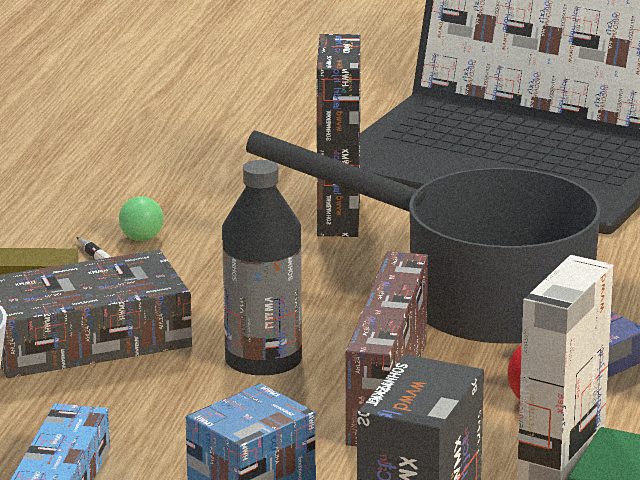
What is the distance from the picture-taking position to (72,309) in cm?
211.4

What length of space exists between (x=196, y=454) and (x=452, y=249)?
0.415 metres

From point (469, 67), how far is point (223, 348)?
0.597 m

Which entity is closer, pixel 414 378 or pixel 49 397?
pixel 414 378

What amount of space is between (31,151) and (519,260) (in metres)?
0.643

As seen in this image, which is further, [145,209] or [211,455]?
[145,209]

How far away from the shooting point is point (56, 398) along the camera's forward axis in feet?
6.840

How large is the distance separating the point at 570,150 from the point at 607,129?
68 mm

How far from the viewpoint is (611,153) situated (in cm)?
251.5

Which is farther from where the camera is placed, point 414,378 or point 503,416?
point 503,416

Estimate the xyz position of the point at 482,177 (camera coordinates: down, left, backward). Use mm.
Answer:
(-58, -150, -2279)

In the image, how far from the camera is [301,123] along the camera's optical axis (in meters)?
2.621

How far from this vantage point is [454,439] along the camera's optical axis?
174.3 centimetres

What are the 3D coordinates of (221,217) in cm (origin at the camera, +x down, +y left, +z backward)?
(-2.2, 9.6, -240.9)

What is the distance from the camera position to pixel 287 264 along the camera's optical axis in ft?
6.833

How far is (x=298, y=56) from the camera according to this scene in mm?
2798

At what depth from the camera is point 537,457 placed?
191.7cm
